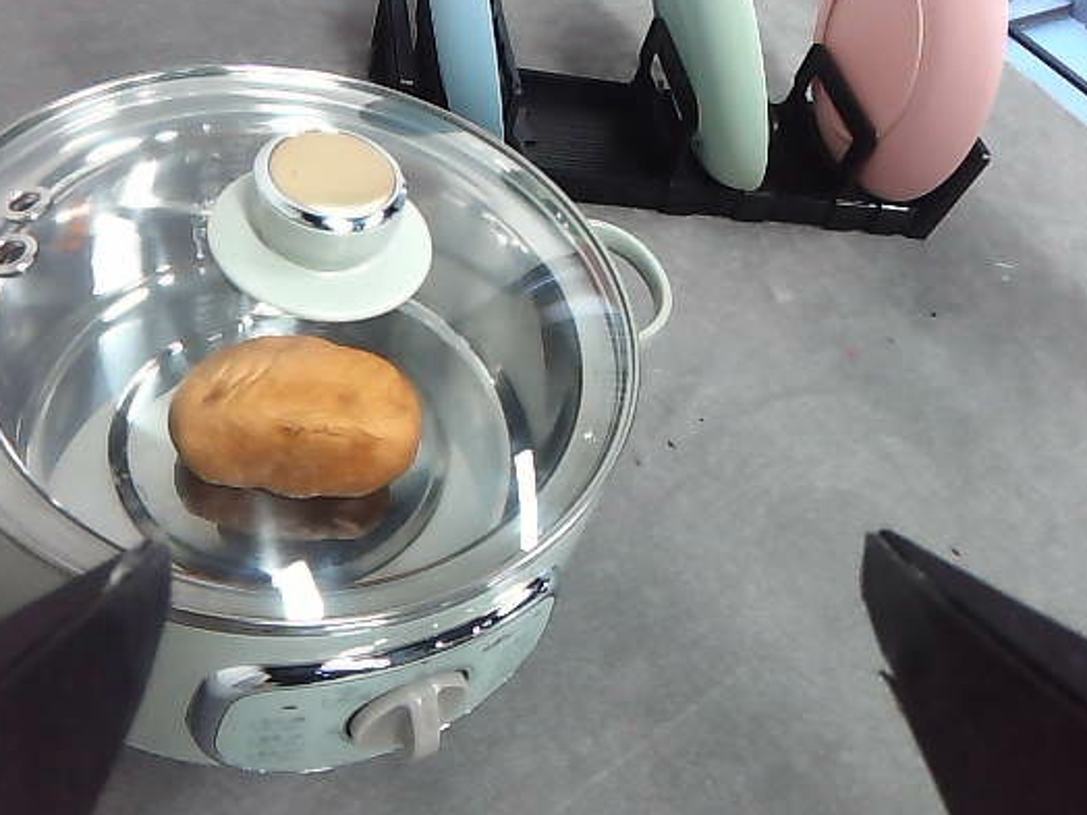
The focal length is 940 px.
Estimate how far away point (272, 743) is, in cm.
29.0
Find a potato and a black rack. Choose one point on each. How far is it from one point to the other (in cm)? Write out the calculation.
Potato: at (299, 417), depth ≈ 34.4 cm
Black rack: at (612, 139), depth ≈ 66.2 cm
Difference in the image plane ≈ 22.0 cm
Depth difference = 66.2 − 34.4 = 31.8 cm
Total distance = √(difference in the image plane² + depth difference²) = √(22.0² + 31.8²) = 38.7 cm
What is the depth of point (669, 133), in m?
0.625
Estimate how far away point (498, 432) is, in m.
0.423
